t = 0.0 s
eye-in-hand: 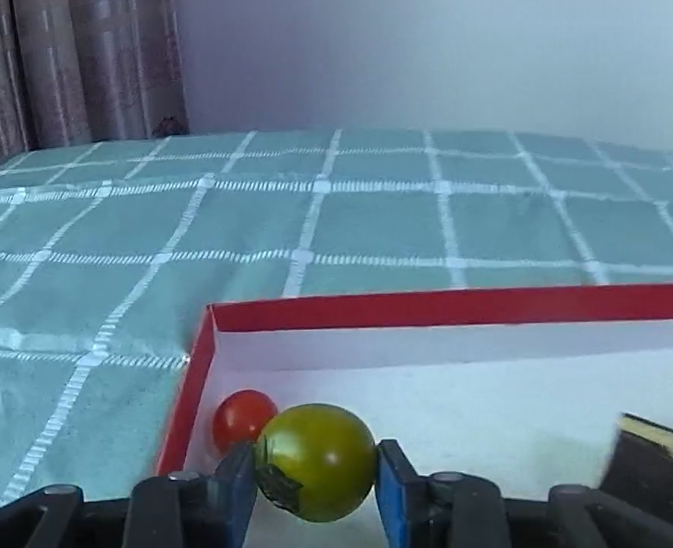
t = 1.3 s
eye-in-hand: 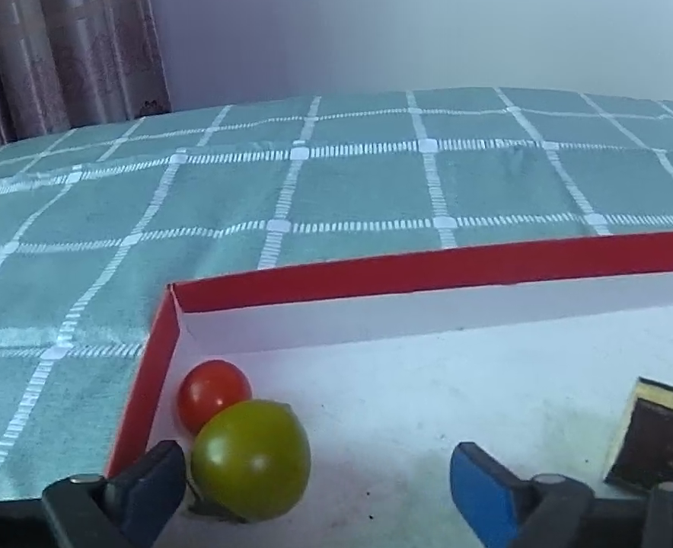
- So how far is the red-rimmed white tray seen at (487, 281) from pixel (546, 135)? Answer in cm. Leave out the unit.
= 25.9
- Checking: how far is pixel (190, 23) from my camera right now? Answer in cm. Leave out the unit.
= 115.5
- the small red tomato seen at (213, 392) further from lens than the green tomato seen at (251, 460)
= yes
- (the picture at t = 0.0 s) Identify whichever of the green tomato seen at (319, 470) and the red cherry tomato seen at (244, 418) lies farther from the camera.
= red cherry tomato
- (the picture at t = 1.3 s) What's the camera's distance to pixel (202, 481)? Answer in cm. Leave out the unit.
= 15.0
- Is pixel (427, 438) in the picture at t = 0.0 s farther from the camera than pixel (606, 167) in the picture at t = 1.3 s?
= no
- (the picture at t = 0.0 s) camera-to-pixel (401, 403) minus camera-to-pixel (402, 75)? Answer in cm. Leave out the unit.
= -87.8
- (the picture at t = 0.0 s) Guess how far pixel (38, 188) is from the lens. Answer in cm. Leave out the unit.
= 46.7
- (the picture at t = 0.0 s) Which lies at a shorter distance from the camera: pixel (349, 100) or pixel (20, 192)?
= pixel (20, 192)
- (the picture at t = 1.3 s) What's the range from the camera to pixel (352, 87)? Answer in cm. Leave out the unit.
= 113.8
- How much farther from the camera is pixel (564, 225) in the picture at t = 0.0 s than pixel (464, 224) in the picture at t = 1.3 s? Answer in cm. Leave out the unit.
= 7.4
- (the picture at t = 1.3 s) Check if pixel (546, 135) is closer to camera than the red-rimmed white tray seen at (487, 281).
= no
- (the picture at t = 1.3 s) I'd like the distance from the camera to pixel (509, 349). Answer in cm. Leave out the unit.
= 21.6
